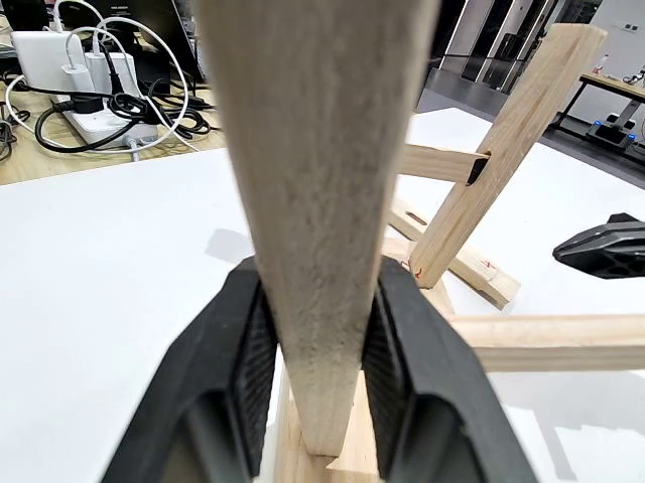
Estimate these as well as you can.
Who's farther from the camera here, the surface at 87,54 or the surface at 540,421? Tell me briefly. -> The surface at 87,54.
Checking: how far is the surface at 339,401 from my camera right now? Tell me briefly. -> That's 0.101 metres.
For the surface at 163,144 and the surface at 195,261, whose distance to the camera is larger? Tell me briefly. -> I'd go with the surface at 163,144.
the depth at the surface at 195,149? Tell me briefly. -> I'd estimate 0.417 metres.
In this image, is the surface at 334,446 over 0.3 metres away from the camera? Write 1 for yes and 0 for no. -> 0
